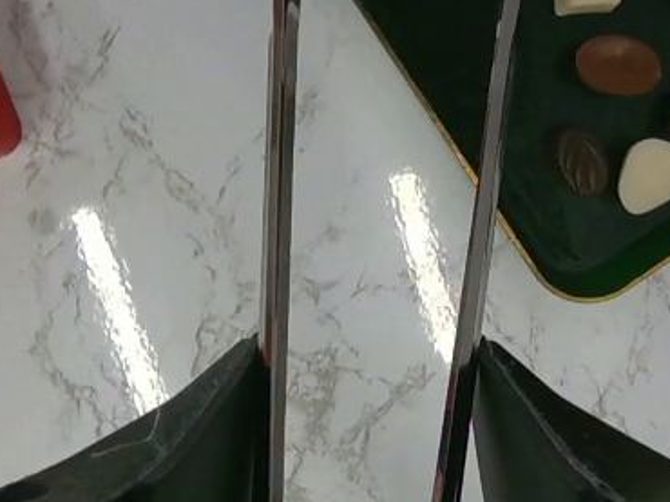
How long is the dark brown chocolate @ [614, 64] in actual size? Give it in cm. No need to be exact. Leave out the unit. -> 4
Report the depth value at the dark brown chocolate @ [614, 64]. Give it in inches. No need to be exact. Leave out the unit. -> 12
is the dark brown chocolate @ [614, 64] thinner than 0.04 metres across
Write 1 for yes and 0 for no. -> 1
